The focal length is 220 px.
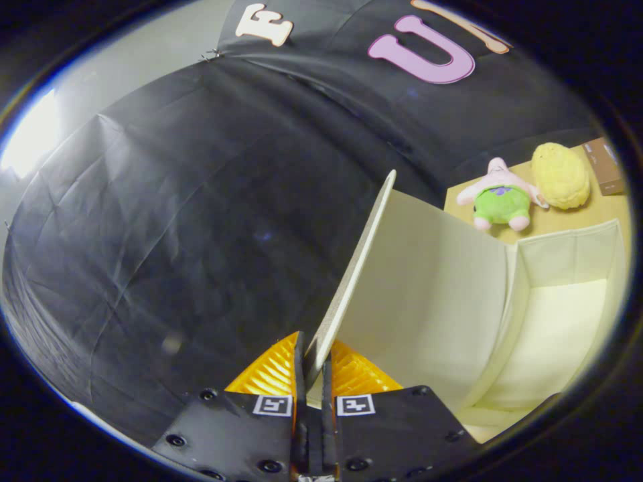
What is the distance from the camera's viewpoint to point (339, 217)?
2.031 feet

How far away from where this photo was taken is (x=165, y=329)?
0.375m

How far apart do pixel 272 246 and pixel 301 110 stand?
546 millimetres

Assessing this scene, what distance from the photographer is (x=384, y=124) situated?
2.347 ft

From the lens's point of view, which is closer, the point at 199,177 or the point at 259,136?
the point at 199,177

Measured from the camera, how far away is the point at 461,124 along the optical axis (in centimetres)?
55.1

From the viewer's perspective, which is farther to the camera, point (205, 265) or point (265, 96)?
point (265, 96)

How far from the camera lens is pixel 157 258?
0.406 metres

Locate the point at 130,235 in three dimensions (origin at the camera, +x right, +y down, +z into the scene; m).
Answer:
(-0.464, -0.023, 0.387)

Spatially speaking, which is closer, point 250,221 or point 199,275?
point 199,275

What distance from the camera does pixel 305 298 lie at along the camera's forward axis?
20.92 inches

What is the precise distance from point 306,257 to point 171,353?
45.1 cm

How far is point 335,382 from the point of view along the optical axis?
3.29 inches

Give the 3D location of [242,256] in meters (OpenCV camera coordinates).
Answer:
(-0.184, 0.040, 0.491)

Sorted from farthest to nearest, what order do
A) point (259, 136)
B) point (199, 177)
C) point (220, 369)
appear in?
point (259, 136)
point (199, 177)
point (220, 369)

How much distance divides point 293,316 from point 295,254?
177mm

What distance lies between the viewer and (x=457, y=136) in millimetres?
605

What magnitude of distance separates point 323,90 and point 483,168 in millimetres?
718

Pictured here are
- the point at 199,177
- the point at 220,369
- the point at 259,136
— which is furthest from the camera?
the point at 259,136

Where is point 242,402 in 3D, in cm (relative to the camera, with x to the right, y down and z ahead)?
(-3.0, 7.0, 5.7)

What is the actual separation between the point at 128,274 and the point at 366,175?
77.2 cm

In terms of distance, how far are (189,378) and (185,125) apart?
79.6cm

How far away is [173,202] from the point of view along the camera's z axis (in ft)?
1.457
